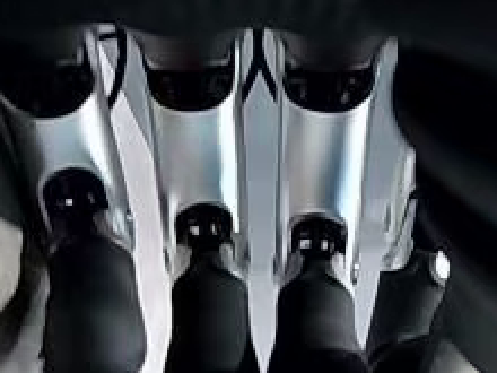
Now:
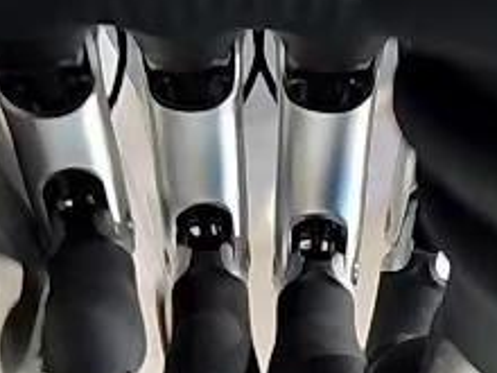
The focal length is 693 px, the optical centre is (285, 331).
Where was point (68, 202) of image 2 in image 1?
on the gripper
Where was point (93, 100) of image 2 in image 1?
on the gripper
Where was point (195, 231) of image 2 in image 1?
on the gripper
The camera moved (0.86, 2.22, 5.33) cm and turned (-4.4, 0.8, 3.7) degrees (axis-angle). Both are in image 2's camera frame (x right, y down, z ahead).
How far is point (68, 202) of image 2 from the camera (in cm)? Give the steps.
Match in image 1: it moves with the camera, so can't triangulate
Depth by eye ≈ 12.6 cm
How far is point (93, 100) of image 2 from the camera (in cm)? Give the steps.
Match in image 1: it moves with the camera, so can't triangulate
Depth by eye ≈ 11.6 cm
